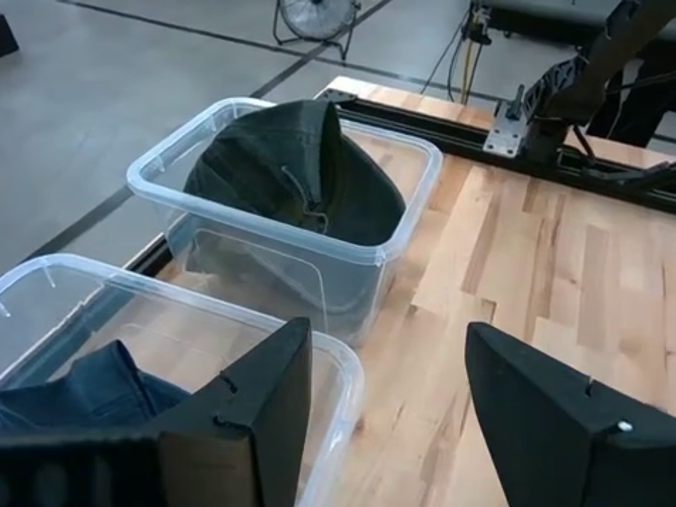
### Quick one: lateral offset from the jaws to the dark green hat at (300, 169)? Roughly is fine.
In the left-right direction, the dark green hat at (300, 169) is displaced from the claw by 0.07m left.

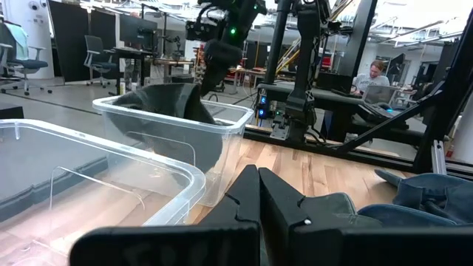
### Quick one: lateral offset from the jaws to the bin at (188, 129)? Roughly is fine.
In the left-right direction, the bin at (188, 129) is displaced from the claw by 0.09m left.

